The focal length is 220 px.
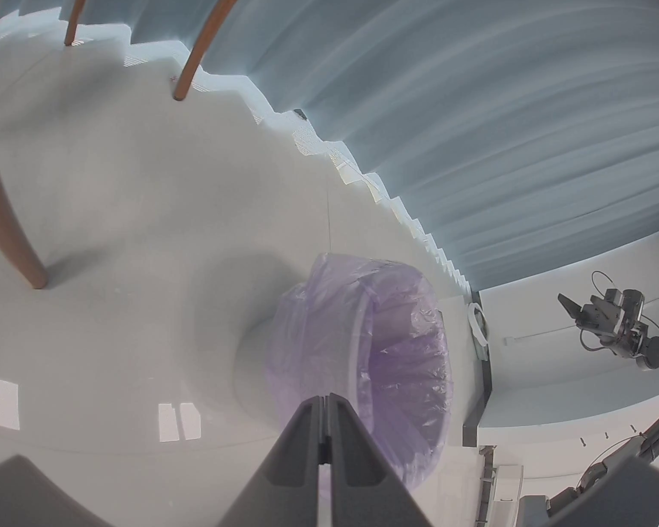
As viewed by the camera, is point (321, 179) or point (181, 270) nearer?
point (181, 270)

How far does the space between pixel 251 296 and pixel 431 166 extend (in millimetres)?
781

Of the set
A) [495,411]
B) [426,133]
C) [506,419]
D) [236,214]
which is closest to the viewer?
[236,214]

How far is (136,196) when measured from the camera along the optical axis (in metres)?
0.258

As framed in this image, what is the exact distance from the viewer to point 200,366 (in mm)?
258

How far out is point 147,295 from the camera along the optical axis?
237 mm

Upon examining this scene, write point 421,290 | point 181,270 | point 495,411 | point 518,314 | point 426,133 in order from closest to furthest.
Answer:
1. point 421,290
2. point 181,270
3. point 426,133
4. point 495,411
5. point 518,314

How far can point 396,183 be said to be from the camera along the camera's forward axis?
860 mm

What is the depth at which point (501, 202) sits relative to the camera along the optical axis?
890 mm

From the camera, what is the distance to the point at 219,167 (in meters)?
0.391

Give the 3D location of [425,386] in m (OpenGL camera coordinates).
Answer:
(0.132, -0.162, -0.259)

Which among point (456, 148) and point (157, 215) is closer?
point (157, 215)

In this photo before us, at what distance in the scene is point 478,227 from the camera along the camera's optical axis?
3.567ft

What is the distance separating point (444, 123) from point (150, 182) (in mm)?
745

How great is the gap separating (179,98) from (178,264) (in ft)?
1.201

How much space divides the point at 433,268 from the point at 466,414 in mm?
1043

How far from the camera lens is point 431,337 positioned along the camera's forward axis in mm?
274

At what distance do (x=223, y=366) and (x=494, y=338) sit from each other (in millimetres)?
2431

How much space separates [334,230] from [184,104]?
0.473 metres

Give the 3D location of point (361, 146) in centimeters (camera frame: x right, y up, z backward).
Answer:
(11.1, 39.8, -71.4)

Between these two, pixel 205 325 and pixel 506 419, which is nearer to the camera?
pixel 205 325

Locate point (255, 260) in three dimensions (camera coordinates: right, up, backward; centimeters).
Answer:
(-13.3, 0.6, -39.0)

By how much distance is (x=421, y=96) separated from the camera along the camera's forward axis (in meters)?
0.563
